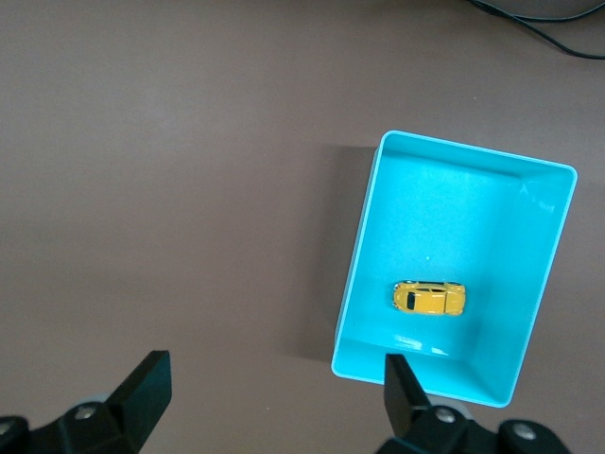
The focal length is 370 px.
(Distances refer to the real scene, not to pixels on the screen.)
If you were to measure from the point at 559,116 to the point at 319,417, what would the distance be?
23.02 inches

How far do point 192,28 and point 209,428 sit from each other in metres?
0.625

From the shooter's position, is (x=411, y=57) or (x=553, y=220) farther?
(x=411, y=57)

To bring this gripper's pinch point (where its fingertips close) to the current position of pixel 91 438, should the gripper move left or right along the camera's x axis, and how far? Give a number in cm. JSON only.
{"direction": "left", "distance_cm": 4.5}

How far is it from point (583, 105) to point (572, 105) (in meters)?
0.016

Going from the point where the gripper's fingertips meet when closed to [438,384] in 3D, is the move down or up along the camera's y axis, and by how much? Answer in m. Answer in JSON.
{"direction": "down", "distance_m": 0.151}

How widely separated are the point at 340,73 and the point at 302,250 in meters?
0.265

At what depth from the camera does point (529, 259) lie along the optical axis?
0.465 meters

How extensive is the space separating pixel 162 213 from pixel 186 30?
26.9cm

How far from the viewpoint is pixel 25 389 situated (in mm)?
602

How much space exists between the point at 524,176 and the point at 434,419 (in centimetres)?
50.5

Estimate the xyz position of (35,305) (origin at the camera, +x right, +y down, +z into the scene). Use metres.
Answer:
(-0.434, 0.125, 0.583)

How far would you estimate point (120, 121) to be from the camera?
543 millimetres

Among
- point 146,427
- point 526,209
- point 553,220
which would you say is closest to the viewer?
point 146,427

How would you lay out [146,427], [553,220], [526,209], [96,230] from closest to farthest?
[146,427] → [553,220] → [526,209] → [96,230]

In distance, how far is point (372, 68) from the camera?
522 millimetres

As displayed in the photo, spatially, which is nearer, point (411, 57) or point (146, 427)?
point (146, 427)

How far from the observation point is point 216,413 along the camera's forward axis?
597 millimetres

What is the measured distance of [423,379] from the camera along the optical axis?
19.53 inches

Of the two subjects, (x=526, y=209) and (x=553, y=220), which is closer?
(x=553, y=220)

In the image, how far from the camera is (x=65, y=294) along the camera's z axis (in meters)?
0.579

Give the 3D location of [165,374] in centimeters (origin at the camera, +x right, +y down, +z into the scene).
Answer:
(-5.5, 5.8, 14.5)

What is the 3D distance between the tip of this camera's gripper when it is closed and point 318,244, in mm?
397

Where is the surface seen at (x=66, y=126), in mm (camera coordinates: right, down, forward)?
(-359, -154, 546)

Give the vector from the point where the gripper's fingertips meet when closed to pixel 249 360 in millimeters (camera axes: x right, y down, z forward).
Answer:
(-78, 152, 420)

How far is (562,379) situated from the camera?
0.570m

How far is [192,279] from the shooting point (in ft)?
1.870
